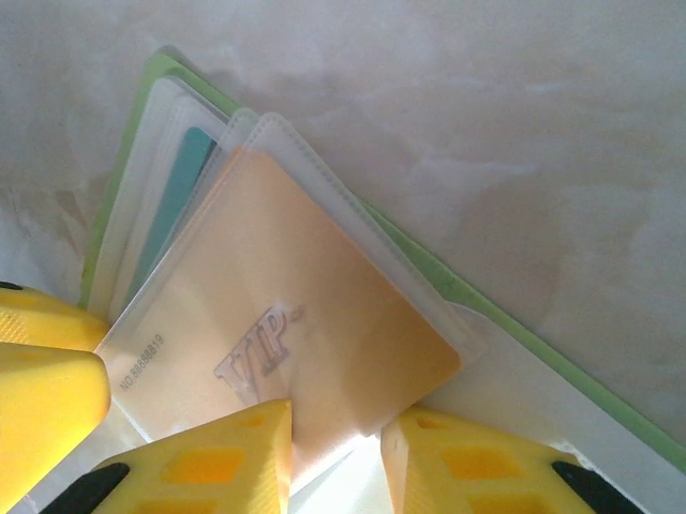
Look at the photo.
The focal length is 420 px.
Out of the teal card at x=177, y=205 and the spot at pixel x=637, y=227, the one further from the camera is the teal card at x=177, y=205.
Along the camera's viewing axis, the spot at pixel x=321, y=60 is 7.9 centimetres out.
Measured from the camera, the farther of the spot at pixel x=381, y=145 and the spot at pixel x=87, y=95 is the spot at pixel x=87, y=95.
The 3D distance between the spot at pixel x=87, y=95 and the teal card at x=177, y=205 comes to 4.0 centimetres.
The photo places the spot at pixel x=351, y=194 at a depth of 8.3 centimetres.
